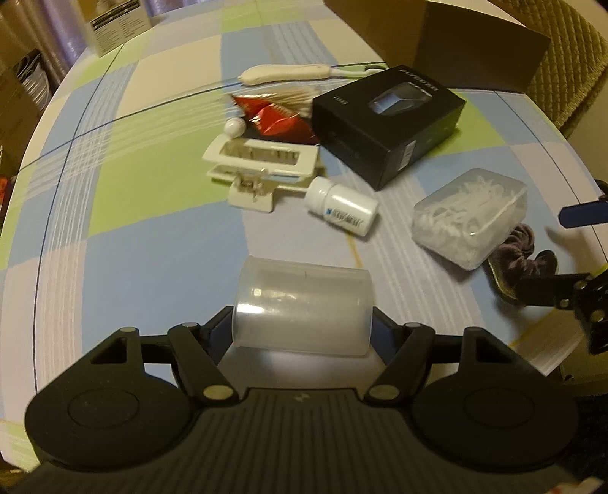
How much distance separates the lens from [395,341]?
4.17 inches

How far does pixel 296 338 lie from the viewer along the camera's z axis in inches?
5.49

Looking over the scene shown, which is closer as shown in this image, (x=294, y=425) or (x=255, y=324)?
(x=294, y=425)

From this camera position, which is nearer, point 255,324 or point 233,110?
point 255,324

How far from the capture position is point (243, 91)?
28.3 centimetres

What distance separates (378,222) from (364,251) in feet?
0.087

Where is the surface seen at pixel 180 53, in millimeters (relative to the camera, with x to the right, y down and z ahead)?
(-189, -296, 340)

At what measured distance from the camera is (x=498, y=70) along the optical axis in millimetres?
262

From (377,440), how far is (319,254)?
0.502ft

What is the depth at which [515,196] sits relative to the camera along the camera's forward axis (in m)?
0.159

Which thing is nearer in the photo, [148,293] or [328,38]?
[148,293]

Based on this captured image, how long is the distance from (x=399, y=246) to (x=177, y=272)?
160mm

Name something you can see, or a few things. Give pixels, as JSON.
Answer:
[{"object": "clear plastic cup", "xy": [302, 306]}]

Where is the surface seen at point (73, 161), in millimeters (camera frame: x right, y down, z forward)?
(-279, -100, 251)

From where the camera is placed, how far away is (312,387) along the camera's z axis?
155 millimetres

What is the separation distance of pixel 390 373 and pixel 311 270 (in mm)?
87

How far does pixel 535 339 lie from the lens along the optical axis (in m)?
0.157

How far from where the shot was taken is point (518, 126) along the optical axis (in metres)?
0.265
